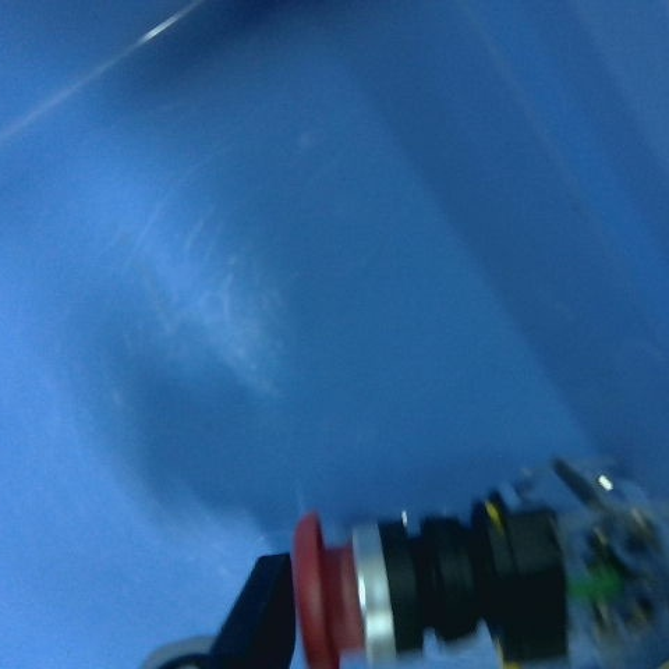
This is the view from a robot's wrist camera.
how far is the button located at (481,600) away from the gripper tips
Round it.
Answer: 3cm
